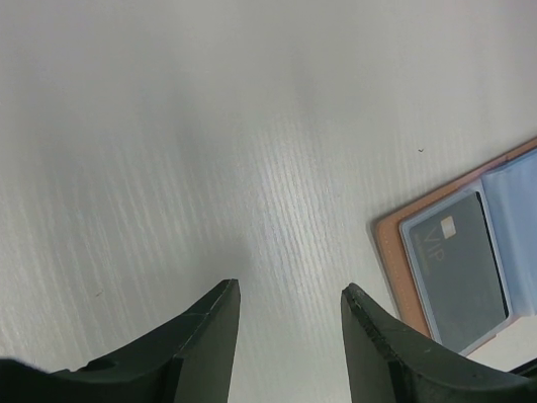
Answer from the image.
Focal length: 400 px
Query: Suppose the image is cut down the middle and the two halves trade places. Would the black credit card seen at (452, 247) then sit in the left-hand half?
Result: yes
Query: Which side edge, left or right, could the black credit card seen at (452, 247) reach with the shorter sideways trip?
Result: right
